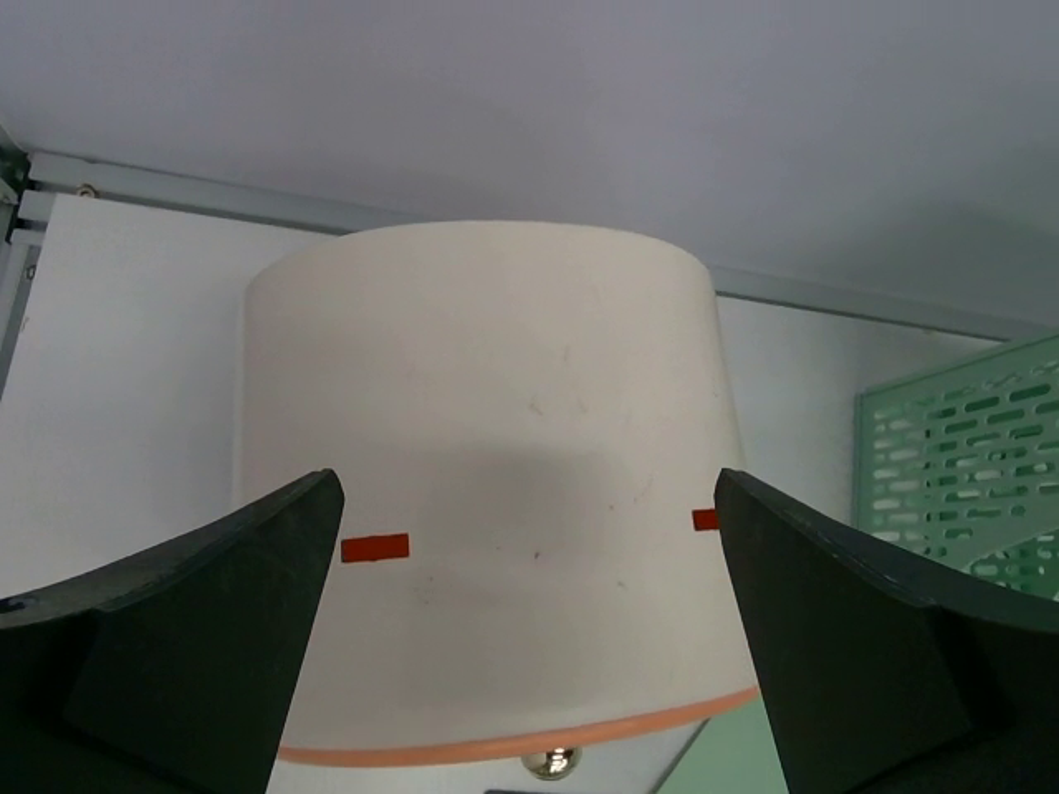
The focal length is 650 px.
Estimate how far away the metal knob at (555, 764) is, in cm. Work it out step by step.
Real size ≈ 1.8 cm
Edge pixels: (523, 764), (576, 764)
Apparent size = 576 − 523 = 53 px
Distance from the camera = focal length × real size / apparent size = 650 × 1.8 / 53 = 22.1 cm
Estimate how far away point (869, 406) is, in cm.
52.2
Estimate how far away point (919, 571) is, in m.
0.087
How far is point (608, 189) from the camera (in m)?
0.443
